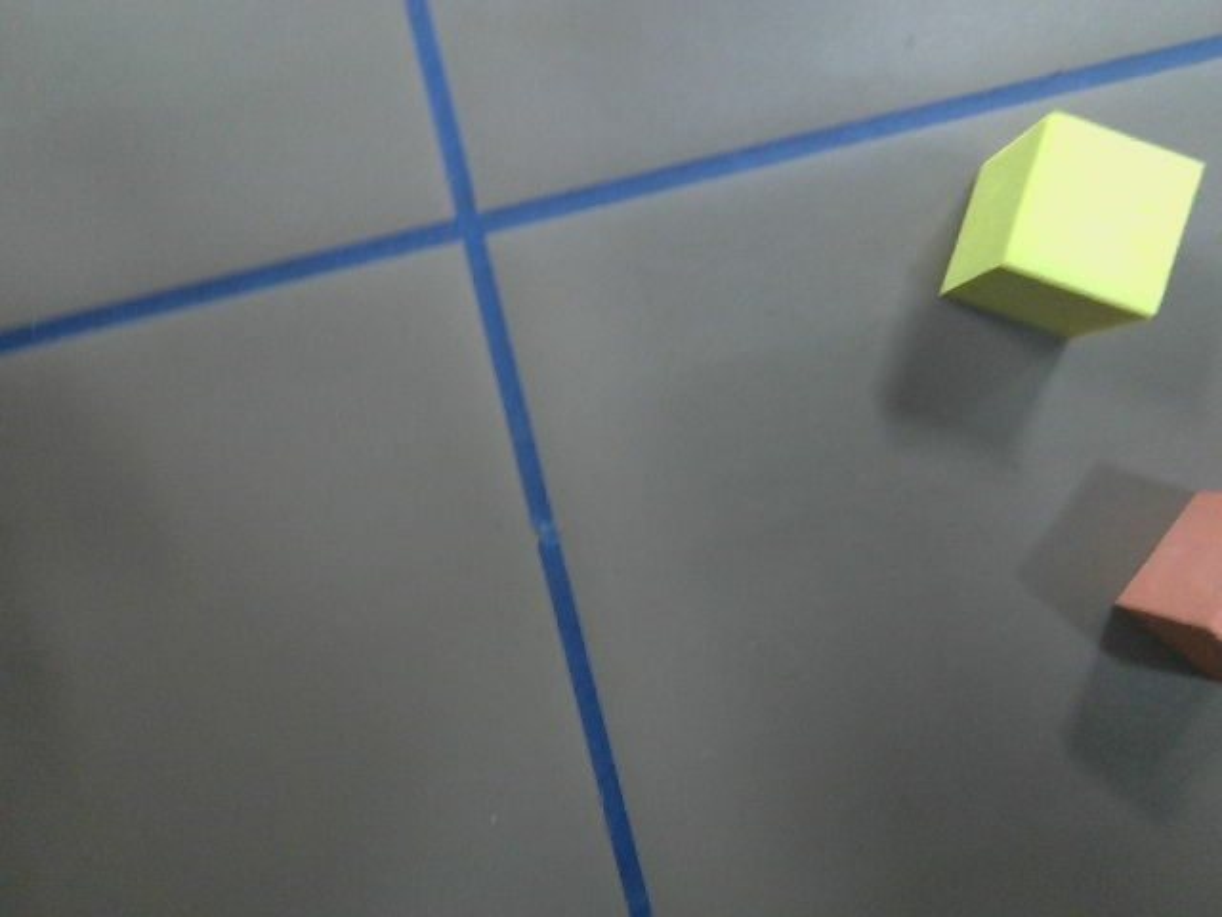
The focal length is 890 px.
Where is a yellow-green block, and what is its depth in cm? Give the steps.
Position in the image: (1079, 209)
Edges: (972, 194), (1173, 261)
Span in pixels = sqrt((1173 - 972)^2 + (261 - 194)^2) = 212 px
Physical span: about 8.4 cm
Distance = focal length * physical span / span in pixels = 890 * 8.4 / 212 = 35.3 cm
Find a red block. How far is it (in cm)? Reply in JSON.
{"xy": [1173, 593], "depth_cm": 36.9}
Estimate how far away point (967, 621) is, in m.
0.392
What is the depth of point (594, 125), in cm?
38.6
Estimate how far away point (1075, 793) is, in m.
0.394
